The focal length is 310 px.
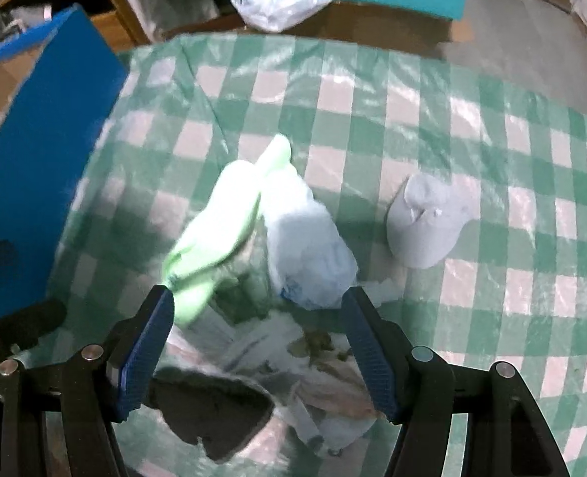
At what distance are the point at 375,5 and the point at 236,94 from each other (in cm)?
29.8

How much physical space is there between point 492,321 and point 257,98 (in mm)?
270

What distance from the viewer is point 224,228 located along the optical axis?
0.663 feet

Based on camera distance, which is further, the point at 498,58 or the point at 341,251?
the point at 498,58

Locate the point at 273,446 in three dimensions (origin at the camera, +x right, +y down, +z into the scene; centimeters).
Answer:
(-0.9, 14.4, 17.8)

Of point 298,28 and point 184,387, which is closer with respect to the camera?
point 184,387

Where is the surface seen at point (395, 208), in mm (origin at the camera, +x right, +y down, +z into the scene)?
(70, -19, 202)

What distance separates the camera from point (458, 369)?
7.8cm

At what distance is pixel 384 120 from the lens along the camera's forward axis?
239mm

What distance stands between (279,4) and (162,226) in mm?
371

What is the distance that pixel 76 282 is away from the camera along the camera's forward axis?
0.676 ft

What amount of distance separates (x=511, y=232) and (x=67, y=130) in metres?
0.399

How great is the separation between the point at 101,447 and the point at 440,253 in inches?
8.18

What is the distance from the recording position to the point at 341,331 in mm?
208

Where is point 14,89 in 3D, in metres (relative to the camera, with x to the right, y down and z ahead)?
(-0.403, -0.212, 0.270)

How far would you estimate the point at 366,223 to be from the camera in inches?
8.93

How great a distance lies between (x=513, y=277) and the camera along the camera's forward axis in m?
0.205

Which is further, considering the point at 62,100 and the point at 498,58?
the point at 498,58

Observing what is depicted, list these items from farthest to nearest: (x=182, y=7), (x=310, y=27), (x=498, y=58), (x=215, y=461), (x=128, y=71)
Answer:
(x=498, y=58)
(x=182, y=7)
(x=310, y=27)
(x=128, y=71)
(x=215, y=461)

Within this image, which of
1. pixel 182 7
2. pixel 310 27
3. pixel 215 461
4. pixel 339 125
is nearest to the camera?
pixel 215 461

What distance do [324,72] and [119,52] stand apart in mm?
255

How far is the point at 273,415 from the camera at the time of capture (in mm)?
188

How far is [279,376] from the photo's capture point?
16.5 cm
